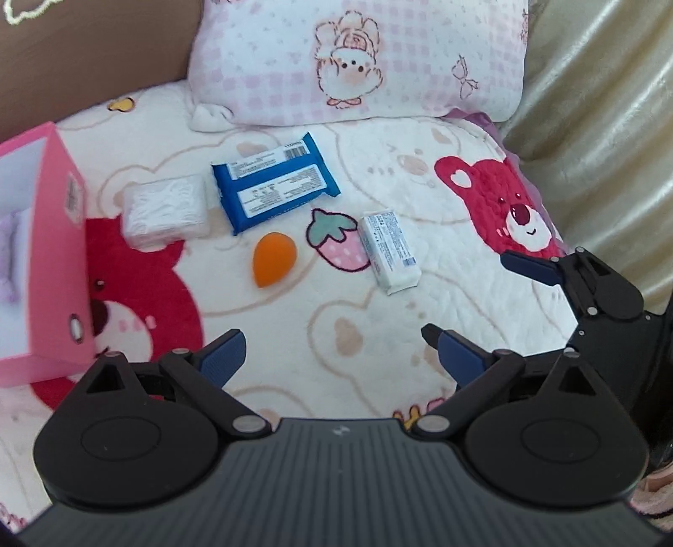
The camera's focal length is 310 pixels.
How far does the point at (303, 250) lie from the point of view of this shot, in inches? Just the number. 12.6
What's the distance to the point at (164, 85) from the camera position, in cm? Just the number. 34.2
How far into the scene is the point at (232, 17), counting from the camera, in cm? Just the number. 27.3
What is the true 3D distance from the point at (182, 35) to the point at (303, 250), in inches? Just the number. 12.8
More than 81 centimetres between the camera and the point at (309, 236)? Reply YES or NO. NO
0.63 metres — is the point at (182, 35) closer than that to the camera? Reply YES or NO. YES
